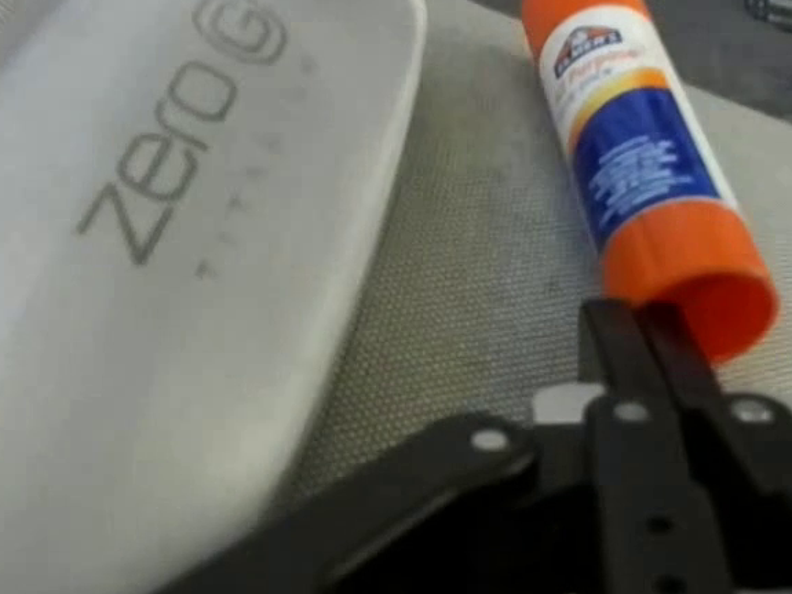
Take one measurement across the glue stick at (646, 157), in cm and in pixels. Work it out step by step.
Physical size ≈ 2.6 cm
Edge pixels: (577, 189), (704, 131)
Size in the image = sqrt((704 - 577)^2 + (189 - 131)^2) = 140 px
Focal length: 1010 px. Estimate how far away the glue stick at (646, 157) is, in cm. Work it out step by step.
Distance from the camera = focal length * physical size / size in the image = 1010 * 2.6 / 140 = 18.8 cm
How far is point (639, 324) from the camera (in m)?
0.157
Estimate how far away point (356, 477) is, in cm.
11.3
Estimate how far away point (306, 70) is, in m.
0.164
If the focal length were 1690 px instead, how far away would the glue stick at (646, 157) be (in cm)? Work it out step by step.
Distance from the camera = focal length * physical size / size in the image = 1690 * 2.6 / 140 = 31.4 cm
